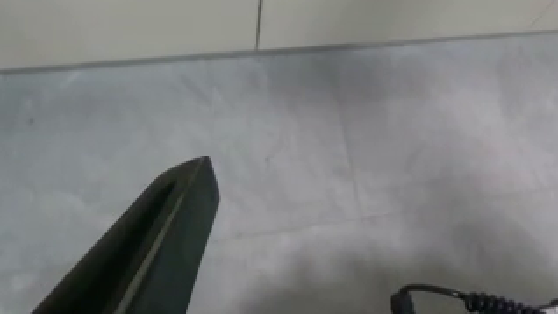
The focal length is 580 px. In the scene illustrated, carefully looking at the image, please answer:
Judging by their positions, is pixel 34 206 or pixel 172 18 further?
pixel 34 206

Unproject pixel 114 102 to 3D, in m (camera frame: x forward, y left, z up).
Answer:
(0.832, 0.217, 0.071)

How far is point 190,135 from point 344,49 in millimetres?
269

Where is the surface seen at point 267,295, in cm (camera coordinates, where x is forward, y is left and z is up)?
(76.9, 1.5, -18.7)

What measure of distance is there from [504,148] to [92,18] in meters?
0.60

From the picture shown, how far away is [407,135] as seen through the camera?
86.3 centimetres

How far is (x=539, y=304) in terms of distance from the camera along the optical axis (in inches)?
31.05

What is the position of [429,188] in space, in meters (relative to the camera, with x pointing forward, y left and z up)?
(0.839, -0.225, -0.048)

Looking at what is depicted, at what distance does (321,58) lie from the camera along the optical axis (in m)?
0.89

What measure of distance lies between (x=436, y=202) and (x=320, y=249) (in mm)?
191

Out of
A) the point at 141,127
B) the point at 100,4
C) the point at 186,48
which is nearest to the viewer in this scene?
the point at 100,4

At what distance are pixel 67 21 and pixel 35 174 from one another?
0.24 meters

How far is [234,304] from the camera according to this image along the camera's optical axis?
2.503ft

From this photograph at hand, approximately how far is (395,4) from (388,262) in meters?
0.35

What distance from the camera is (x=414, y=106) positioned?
2.883ft

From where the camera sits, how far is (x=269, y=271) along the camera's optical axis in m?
0.78

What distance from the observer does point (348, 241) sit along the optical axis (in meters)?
0.80

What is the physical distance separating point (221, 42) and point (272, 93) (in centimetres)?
14.7

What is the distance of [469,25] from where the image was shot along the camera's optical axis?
773 millimetres

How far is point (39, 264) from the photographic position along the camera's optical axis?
76.1 centimetres

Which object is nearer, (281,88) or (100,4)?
(100,4)

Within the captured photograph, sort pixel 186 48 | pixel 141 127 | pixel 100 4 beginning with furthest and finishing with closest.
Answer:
pixel 141 127 > pixel 186 48 > pixel 100 4

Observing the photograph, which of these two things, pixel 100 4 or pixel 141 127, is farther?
pixel 141 127
